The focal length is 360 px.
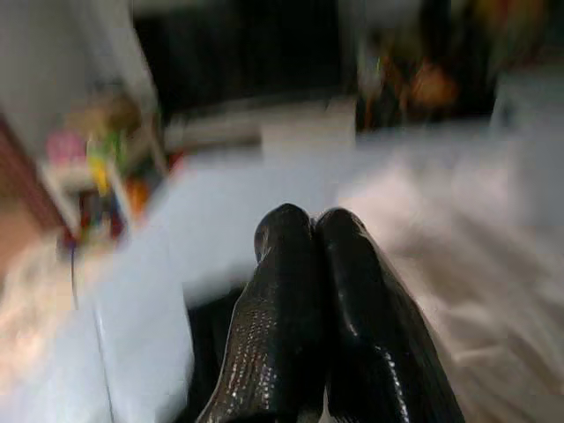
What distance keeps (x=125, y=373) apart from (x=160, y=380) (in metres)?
0.039

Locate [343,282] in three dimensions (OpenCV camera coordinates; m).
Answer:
(0.011, 0.013, 0.064)

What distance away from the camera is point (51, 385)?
0.335 m

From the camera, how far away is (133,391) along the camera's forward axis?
0.312 meters

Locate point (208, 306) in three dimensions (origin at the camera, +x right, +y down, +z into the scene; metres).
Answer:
(-0.067, 0.090, 0.336)

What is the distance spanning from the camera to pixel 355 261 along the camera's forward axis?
2.65 inches

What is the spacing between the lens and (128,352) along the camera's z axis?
0.349 metres

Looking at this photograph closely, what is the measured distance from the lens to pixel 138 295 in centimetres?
41.7

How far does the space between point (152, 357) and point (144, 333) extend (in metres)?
0.035

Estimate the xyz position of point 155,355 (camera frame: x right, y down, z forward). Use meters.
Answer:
(-0.118, 0.138, 0.341)

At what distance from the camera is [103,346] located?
0.362 meters

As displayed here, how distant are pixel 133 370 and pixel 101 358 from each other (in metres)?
0.043

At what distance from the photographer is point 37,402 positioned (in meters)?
0.324

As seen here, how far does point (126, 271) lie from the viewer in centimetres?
46.1

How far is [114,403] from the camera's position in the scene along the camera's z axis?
30.7 centimetres

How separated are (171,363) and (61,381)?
0.106 m
